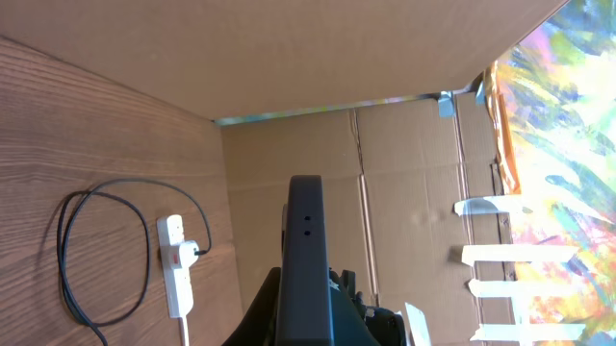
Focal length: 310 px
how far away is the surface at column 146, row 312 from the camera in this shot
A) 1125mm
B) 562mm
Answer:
B) 562mm
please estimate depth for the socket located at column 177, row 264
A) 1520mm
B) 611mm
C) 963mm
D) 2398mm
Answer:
B) 611mm
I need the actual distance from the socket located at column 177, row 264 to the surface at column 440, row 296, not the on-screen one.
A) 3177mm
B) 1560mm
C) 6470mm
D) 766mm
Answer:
D) 766mm
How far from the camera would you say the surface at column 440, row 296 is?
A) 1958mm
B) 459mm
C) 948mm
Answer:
C) 948mm
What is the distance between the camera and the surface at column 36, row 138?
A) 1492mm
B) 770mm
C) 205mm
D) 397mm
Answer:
D) 397mm
